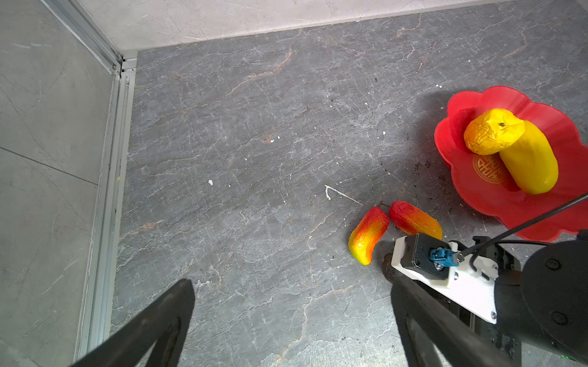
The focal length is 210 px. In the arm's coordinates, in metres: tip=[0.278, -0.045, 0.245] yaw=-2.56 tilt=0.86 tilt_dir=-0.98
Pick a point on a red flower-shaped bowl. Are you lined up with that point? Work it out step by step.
Red flower-shaped bowl: at (487, 187)
Going straight down, the gripper lands at: (294, 276)
Offset right in the picture: about 0.336 m
Offset up in the picture: about 0.126 m
Picture right, in the arm's axes = (cos(yaw), sin(yaw)) = (cos(-2.56), sin(-2.56)) = (-0.836, -0.549)
Picture up, in the arm's axes = (-sin(yaw), cos(yaw)) = (0.549, -0.836)
Move = offset right * picture right + offset up * picture up = 0.336 * (-0.836, -0.549) + 0.126 * (0.549, -0.836) = (-0.212, -0.290) m
Target = tip + move = (0.278, -0.045) + (-0.212, -0.290) = (0.066, -0.335) m
Length of the move = sqrt((-0.212)^2 + (-0.290)^2) = 0.359 m
Lined up (within 0.02 m)? 0.359 >= 0.02, so no
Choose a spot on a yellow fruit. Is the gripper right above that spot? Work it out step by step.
Yellow fruit: at (495, 130)
Going straight down, the gripper lands at: (294, 276)
Offset right in the picture: about 0.332 m
Offset up in the picture: about 0.201 m
Picture right, in the arm's axes = (cos(yaw), sin(yaw)) = (cos(-2.56), sin(-2.56)) = (-0.836, -0.549)
Picture up, in the arm's axes = (-sin(yaw), cos(yaw)) = (0.549, -0.836)
Move = offset right * picture right + offset up * picture up = 0.332 * (-0.836, -0.549) + 0.201 * (0.549, -0.836) = (-0.167, -0.350) m
Target = tip + move = (0.278, -0.045) + (-0.167, -0.350) = (0.111, -0.395) m
Length of the move = sqrt((-0.167)^2 + (-0.350)^2) = 0.388 m
Lined up (within 0.02 m)? 0.388 >= 0.02, so no
